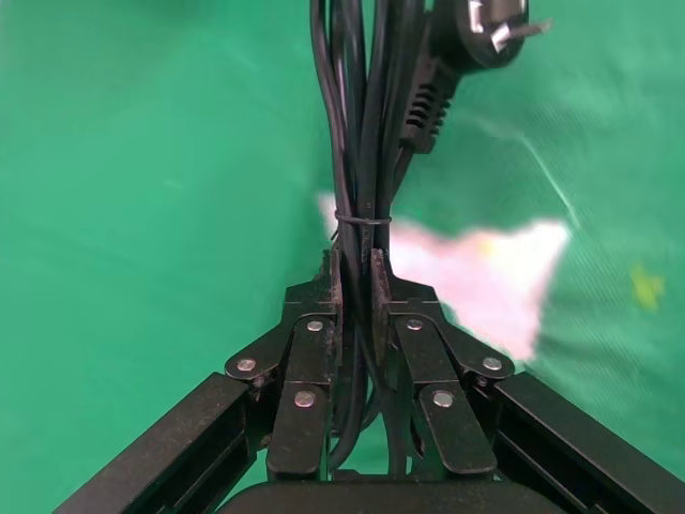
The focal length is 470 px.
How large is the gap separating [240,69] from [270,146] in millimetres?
47

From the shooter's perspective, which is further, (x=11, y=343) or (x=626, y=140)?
(x=11, y=343)

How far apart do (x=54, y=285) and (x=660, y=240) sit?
0.319 metres

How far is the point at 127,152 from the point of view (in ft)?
0.876

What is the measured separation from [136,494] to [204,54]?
23.9cm

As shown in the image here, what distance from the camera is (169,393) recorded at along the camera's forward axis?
0.843ft

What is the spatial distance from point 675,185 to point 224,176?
0.206m

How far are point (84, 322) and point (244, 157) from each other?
14.1 cm

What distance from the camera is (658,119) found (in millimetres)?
190

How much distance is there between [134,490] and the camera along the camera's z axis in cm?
7.5

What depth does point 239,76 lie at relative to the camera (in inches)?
9.79

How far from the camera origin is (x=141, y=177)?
0.866 feet

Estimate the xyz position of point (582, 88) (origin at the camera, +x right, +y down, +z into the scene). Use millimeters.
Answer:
(101, -71, 198)

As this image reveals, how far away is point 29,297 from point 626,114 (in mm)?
337

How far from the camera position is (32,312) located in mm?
284

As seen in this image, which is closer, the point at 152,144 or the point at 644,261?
the point at 644,261

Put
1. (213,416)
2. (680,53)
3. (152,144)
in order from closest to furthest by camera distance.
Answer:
1. (213,416)
2. (680,53)
3. (152,144)

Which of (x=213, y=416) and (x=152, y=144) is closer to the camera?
(x=213, y=416)

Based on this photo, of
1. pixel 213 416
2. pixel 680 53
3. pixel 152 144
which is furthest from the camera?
pixel 152 144

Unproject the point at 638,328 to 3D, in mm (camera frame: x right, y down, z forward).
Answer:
(120, 29, 190)

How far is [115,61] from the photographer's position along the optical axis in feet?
0.888

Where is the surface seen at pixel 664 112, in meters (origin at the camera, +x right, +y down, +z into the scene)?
(0.129, -0.058, 0.189)

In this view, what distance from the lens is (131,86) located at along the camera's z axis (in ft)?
0.877
